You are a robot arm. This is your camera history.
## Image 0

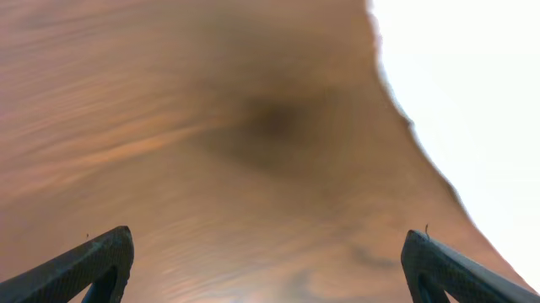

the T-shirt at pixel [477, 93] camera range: 33.3 cm
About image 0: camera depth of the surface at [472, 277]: 6.5 cm
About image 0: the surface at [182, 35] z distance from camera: 36.5 cm
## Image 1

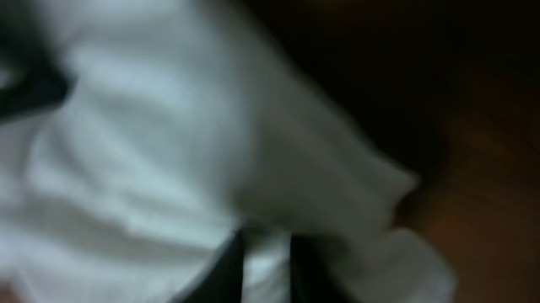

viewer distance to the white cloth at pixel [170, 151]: 12.5 cm
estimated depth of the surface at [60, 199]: 14.7 cm
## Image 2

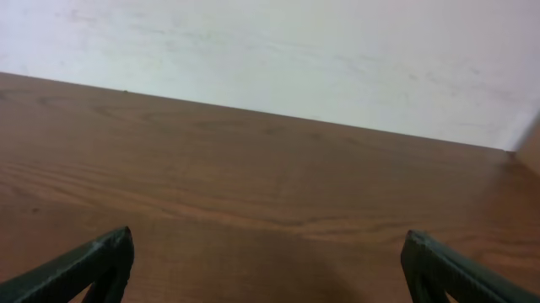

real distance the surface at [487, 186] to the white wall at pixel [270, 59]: 45.9 cm
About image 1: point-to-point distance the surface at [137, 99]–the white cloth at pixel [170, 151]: 2.7 cm
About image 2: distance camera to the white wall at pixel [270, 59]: 54.9 cm
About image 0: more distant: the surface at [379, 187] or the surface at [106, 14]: The surface at [106, 14]
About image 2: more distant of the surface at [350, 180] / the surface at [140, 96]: The surface at [140, 96]
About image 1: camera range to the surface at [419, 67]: 10.8 cm
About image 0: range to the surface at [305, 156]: 31.3 cm
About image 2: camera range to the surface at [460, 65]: 53.2 cm
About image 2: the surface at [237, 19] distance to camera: 51.6 cm
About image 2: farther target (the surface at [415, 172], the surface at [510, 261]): The surface at [415, 172]
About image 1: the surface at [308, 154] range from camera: 11.8 cm
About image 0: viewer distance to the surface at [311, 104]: 33.2 cm
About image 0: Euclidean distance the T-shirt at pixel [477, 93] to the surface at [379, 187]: 17.7 cm
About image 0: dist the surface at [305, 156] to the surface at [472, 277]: 24.9 cm
